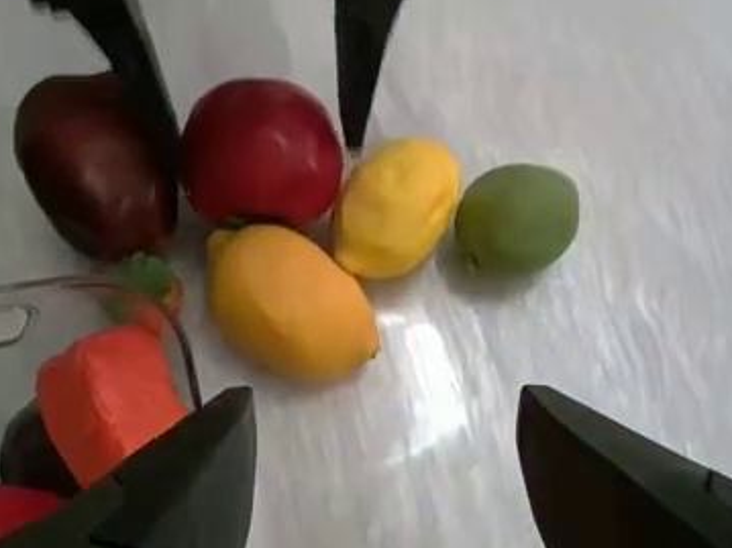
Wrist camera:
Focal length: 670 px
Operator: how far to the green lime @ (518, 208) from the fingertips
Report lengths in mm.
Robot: about 197 mm
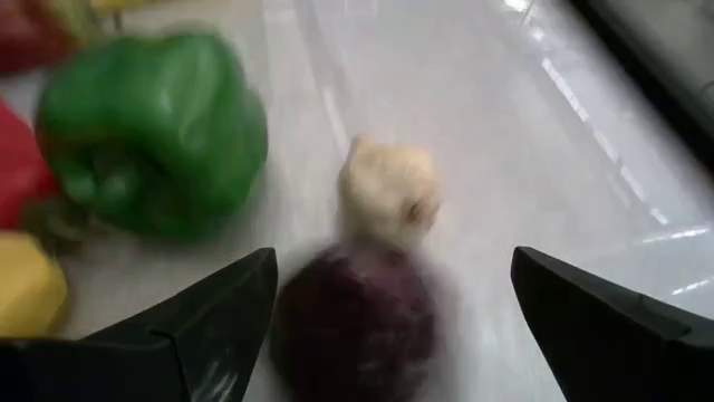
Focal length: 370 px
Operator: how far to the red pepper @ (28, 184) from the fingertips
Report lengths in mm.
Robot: about 148 mm
